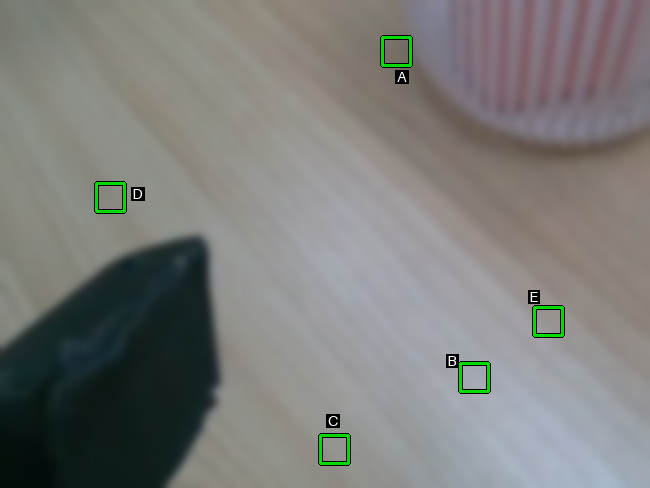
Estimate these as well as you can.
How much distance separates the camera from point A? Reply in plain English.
The estimated depth of point A from the camera is 11.2 inches.
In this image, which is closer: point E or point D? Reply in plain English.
Looking at point E and point D, what sits nearer the lens is point E.
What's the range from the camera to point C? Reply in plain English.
The camera sees point C at a depth of 7.7 inches.
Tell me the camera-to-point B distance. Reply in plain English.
In this image, the depth of point B is roughly 7.8 inches.
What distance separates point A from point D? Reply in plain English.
The straight-line distance between point A and point D is 5.0 inches.
